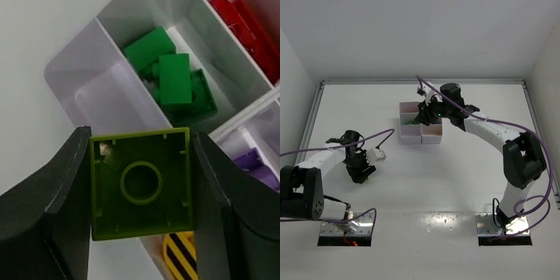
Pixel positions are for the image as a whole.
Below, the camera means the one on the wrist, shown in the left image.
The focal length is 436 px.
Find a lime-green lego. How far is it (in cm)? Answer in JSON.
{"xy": [140, 184], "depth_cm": 13.3}
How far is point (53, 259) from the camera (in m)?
0.077
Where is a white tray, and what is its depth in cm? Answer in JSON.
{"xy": [80, 50], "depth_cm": 27.1}
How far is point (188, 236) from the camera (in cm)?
27.0
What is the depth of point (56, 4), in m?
0.350
